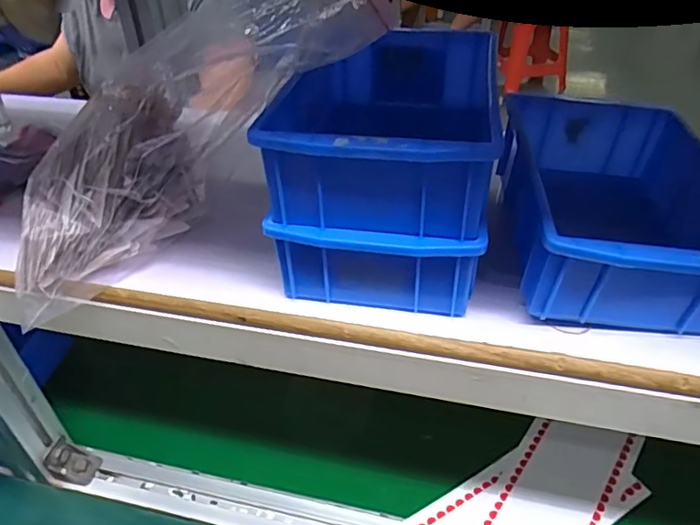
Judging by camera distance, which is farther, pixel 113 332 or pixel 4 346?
pixel 4 346

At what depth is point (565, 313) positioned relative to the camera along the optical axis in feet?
1.082

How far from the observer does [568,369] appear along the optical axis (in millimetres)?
324

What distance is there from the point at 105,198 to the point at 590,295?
318mm

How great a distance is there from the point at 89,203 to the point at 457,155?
9.61 inches

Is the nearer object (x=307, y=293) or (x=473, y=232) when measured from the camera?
(x=473, y=232)

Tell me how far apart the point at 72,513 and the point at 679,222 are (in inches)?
22.17

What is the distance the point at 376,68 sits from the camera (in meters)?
0.442

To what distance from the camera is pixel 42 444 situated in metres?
0.501

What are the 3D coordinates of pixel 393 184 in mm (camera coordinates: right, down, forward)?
(23, -42, 295)

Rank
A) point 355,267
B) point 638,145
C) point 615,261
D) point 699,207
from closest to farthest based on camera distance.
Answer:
point 615,261
point 355,267
point 699,207
point 638,145

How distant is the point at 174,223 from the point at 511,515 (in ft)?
1.225

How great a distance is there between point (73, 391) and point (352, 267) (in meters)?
0.549

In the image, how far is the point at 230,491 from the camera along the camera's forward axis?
511 millimetres

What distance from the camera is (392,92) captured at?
455 mm

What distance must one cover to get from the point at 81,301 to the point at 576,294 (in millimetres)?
325

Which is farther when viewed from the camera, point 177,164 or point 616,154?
point 616,154

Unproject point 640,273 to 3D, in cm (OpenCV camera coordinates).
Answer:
(16.2, 0.6, 30.7)

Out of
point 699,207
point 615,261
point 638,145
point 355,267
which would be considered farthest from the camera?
point 638,145

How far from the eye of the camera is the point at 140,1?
1.887 ft

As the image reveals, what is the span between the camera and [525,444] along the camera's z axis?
1.751ft

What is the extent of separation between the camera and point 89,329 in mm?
391

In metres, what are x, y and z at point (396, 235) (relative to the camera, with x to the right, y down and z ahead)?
(0.027, -0.016, 0.315)
